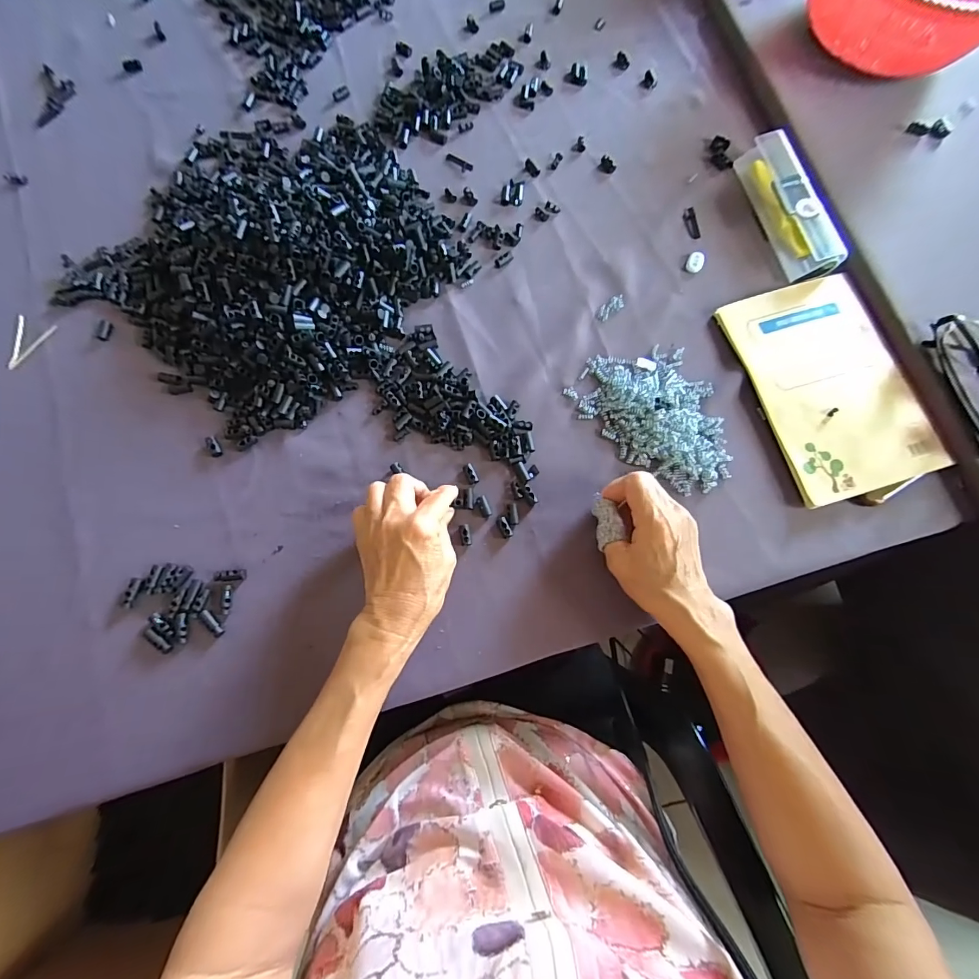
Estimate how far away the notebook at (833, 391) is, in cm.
40.4
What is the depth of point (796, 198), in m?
0.424
